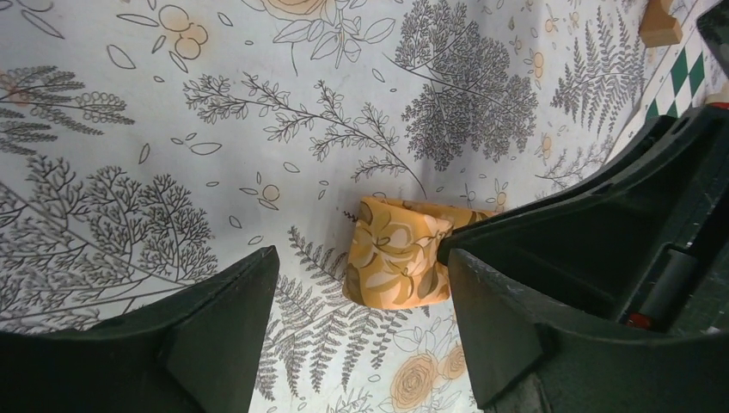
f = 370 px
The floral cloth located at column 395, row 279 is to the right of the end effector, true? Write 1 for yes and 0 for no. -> 1
